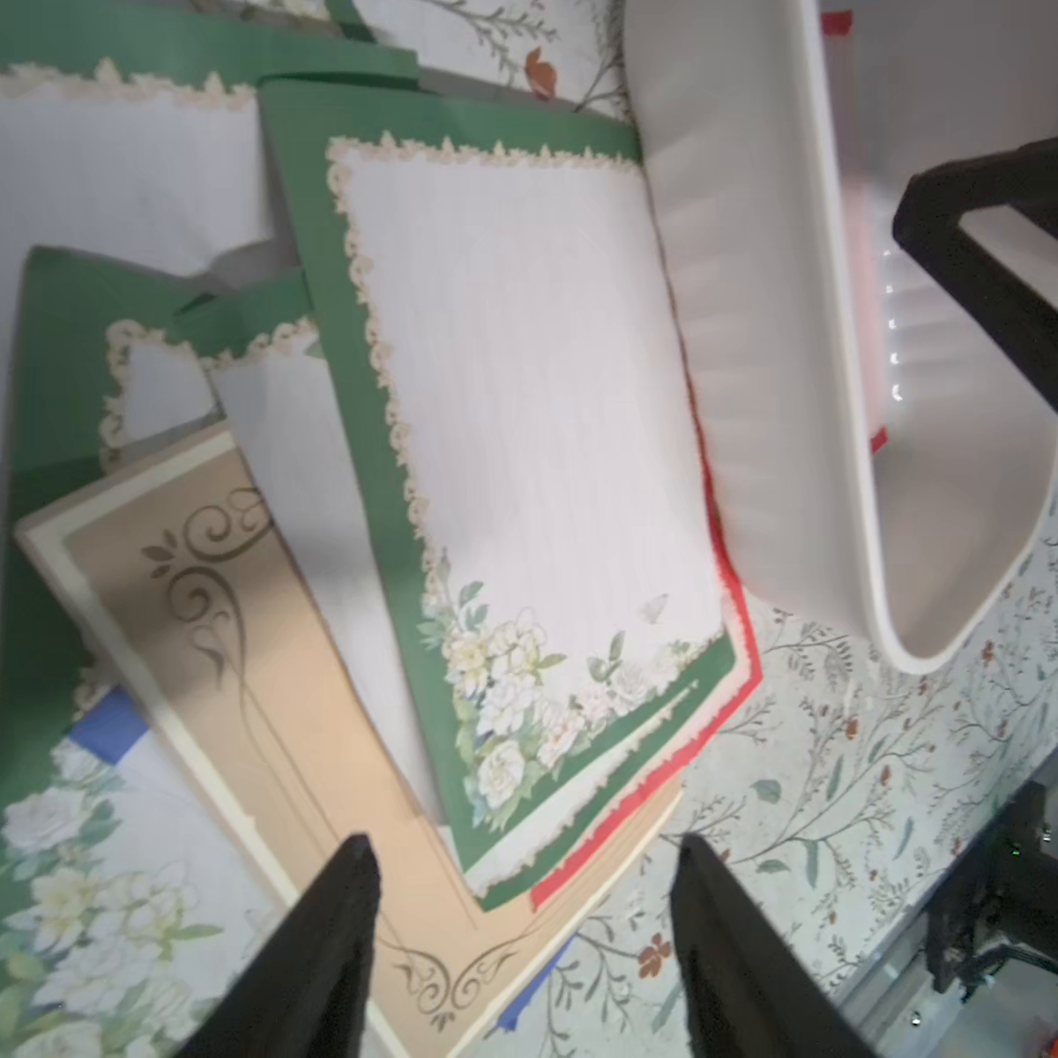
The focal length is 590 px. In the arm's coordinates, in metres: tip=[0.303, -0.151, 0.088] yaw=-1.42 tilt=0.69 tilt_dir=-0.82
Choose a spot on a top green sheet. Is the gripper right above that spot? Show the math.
Top green sheet: at (536, 431)
Going straight down, the gripper lands at: (384, 730)
Gap right in the image ~ 0.040 m
Gap up in the image ~ 0.067 m
Image right, in the arm's axes = (cos(yaw), sin(yaw)) = (cos(-1.42), sin(-1.42)) = (0.150, -0.989)
Image up, in the arm's axes = (-sin(yaw), cos(yaw)) = (0.989, 0.150)
Move = gap right * image right + gap up * image up = 0.040 * (0.150, -0.989) + 0.067 * (0.989, 0.150) = (0.072, -0.030) m
New position = tip + move = (0.303, -0.151) + (0.072, -0.030) = (0.375, -0.181) m
Length of the move = sqrt(0.072**2 + (-0.030)**2) = 0.078 m
Lined up (within 0.02 m)? 0.078 >= 0.02, so no
